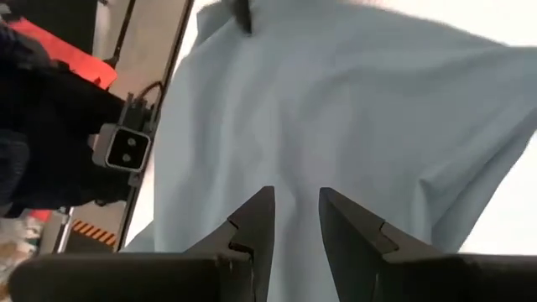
Q1. Compute the distance along the gripper's forward axis from the finger tips to the garment located at (437, 86). Tell me briefly.
A1. Close to 10.9 cm.

Q2. Sideways, where's the garment located at (437, 86) compared to the fingertips? Tell me briefly.
A2. Looks like 11.3 cm right.

Q3. In camera terms, does the TCP go up or down to point at the garment located at (437, 86)? Tell me briefly.
A3. Up, as the camera sees it.

